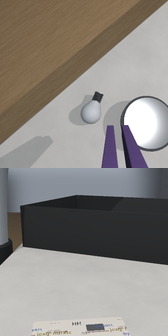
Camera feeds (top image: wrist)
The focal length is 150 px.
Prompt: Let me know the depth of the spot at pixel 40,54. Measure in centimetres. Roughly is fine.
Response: Looks like 110 centimetres.

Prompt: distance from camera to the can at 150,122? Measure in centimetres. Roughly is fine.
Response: Its depth is about 21 centimetres.

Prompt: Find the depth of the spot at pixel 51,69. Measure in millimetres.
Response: It's about 1048 millimetres away.

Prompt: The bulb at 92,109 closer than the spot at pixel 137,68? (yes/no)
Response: yes

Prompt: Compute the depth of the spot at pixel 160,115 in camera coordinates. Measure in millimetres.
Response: It's about 212 millimetres away.

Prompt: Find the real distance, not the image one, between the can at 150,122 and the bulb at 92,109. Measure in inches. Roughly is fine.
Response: Looks like 4 inches.

